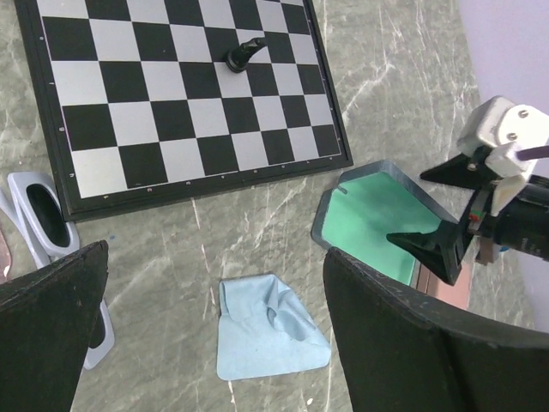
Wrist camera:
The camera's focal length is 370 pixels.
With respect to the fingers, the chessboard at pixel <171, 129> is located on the left.
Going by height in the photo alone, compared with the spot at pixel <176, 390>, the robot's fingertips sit higher.
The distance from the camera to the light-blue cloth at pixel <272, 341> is 0.366 m.
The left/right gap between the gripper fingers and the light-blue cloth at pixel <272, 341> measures 0.048 m to the right.
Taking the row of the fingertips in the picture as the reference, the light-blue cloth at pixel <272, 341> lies below it.
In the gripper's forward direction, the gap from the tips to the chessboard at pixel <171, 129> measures 0.175 m.
